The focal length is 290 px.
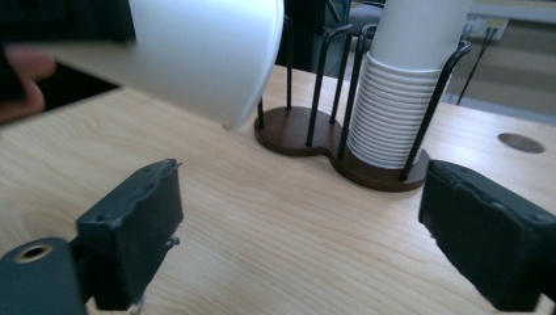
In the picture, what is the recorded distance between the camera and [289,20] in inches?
12.87

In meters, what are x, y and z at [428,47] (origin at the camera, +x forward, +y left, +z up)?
(0.220, -0.117, 0.085)

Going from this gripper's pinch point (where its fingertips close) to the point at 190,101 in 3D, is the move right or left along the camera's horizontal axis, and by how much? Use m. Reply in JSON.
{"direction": "left", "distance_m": 0.049}

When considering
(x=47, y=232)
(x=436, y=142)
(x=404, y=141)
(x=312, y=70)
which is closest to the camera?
(x=47, y=232)

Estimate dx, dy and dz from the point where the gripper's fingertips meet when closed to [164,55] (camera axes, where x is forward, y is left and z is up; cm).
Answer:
(0.3, 5.5, 4.8)

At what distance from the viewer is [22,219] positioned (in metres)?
0.228

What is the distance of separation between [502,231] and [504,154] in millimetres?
350

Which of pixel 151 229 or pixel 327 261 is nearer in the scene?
pixel 151 229

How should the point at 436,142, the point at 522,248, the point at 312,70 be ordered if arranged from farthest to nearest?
the point at 312,70
the point at 436,142
the point at 522,248

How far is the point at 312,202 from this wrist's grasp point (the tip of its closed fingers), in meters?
0.151

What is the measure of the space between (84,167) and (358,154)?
28.0 cm

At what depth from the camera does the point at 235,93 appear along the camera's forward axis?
130mm

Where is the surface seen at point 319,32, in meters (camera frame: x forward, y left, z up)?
(1.485, -0.219, 0.652)

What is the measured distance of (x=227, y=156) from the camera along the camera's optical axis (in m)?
0.313

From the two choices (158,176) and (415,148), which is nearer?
(158,176)

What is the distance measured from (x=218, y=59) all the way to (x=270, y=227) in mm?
150

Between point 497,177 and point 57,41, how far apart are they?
0.373m

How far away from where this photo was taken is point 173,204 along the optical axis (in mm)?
86

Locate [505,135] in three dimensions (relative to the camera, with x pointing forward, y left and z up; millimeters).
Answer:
(376, -304, 28)

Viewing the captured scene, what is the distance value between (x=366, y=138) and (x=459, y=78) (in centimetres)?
134.1

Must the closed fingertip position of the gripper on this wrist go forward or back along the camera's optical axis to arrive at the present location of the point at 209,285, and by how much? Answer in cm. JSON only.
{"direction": "forward", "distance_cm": 7.6}

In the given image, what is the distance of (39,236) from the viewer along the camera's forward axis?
21.5cm

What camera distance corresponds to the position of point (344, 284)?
0.193 m

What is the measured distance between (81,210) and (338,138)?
0.262 meters

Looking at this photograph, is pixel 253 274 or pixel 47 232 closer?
pixel 253 274

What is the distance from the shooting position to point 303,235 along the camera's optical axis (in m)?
0.226

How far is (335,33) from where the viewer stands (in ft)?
0.843
